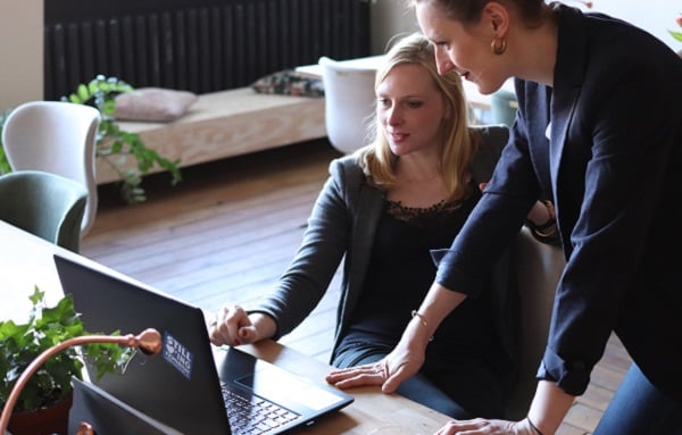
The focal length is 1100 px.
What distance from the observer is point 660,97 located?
1484mm

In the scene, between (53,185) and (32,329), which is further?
(53,185)

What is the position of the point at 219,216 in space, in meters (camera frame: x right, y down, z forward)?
(-0.61, -0.01, 5.50)

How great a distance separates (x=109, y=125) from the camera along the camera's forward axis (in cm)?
536

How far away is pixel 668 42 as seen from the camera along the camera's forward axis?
567 cm

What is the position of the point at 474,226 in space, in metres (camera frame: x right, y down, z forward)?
(0.24, 0.02, 1.94)

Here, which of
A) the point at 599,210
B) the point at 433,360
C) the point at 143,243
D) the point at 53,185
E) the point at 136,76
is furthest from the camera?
the point at 136,76

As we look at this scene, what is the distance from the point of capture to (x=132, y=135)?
5.44 meters

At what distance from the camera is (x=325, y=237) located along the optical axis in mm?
2348

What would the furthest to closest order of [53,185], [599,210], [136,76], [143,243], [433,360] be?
[136,76] → [143,243] → [53,185] → [433,360] → [599,210]

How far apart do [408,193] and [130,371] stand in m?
0.96

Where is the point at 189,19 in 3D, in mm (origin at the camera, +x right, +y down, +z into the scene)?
(-907, -1182, 6559)

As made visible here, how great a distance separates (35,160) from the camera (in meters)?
3.79

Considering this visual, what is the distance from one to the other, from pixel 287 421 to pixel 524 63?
2.13 feet

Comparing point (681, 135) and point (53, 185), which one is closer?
point (681, 135)

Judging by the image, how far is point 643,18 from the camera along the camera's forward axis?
233 inches

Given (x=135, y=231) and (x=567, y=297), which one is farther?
(x=135, y=231)

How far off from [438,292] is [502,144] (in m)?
0.62

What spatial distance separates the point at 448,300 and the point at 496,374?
0.40 m

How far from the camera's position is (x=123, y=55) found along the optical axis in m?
6.35

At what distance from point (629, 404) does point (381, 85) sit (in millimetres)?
978

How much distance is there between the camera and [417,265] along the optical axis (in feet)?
7.82

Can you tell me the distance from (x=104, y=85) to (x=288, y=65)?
201cm
